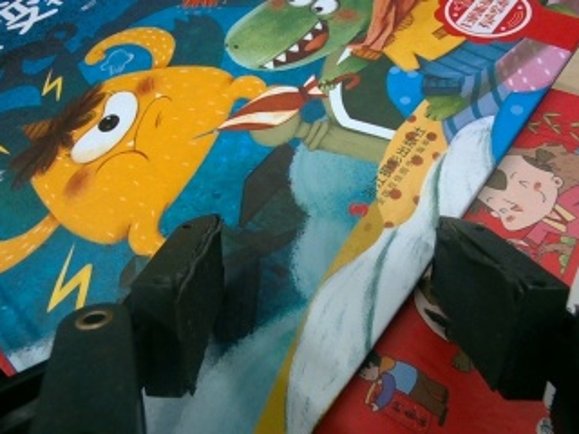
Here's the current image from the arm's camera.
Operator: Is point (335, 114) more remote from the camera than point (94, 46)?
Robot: No.
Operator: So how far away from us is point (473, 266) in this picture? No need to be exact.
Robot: About 73 mm.
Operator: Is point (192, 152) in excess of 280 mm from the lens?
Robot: No.
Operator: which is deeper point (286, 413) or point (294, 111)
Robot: Point (294, 111).
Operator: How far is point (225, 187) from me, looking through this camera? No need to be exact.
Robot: About 117 mm.
